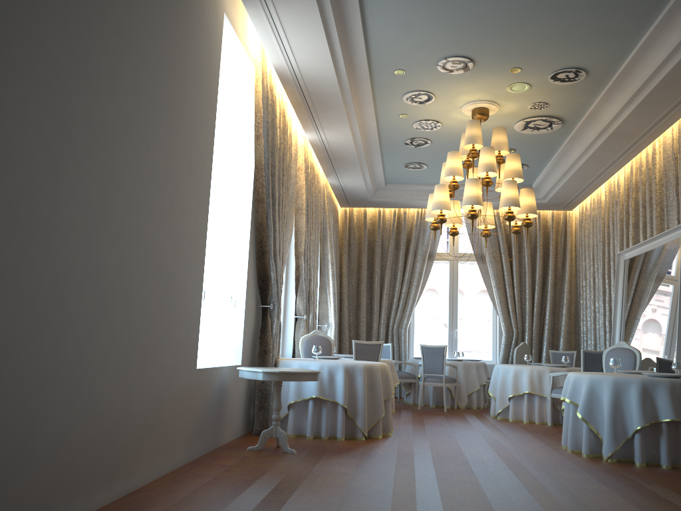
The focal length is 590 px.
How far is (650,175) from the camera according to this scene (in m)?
8.72

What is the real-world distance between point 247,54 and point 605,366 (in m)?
5.86

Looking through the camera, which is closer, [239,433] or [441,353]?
[239,433]

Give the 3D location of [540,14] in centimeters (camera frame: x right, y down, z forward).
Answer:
(197, -237, 582)

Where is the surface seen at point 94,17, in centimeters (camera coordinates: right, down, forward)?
(-138, -133, 330)

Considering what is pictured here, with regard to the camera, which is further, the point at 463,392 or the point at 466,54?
the point at 463,392

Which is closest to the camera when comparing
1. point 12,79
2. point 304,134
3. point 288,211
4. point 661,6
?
point 12,79

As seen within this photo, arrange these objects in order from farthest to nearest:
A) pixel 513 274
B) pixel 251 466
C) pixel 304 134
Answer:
1. pixel 513 274
2. pixel 304 134
3. pixel 251 466

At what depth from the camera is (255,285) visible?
22.6 feet

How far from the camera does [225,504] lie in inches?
145

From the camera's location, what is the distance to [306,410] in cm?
661

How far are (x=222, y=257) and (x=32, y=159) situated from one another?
3826 mm

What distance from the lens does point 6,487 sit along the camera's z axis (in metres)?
2.67

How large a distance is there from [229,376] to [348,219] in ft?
25.1

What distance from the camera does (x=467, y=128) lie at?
25.4 ft

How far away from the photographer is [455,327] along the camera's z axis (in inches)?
505

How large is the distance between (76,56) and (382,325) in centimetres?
994

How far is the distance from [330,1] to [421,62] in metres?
1.81

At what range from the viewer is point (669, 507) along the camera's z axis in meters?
4.09

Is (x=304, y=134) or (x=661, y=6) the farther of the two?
(x=304, y=134)

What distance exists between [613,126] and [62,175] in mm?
7228

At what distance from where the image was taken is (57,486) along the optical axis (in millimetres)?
3060

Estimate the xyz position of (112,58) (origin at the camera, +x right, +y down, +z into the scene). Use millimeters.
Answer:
(-1358, -1169, 3507)
